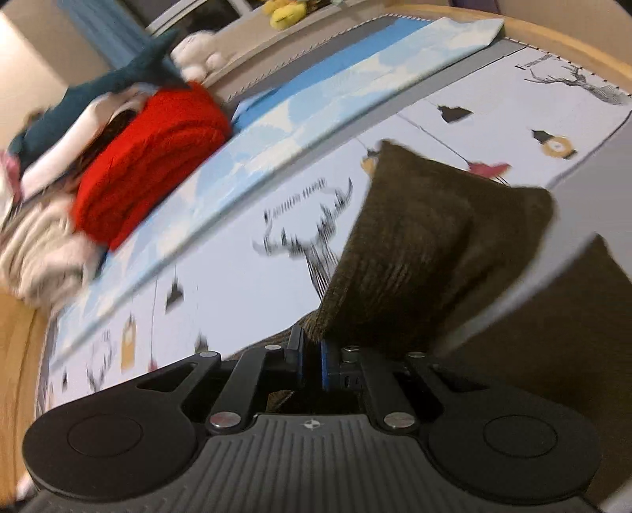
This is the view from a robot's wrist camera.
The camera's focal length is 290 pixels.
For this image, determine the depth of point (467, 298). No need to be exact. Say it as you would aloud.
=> Twenty-two centimetres.
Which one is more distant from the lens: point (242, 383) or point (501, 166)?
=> Point (501, 166).
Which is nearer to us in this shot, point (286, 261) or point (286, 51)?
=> Point (286, 261).
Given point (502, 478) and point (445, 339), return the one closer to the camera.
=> Point (502, 478).
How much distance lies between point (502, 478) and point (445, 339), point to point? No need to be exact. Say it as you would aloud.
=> Twenty centimetres.
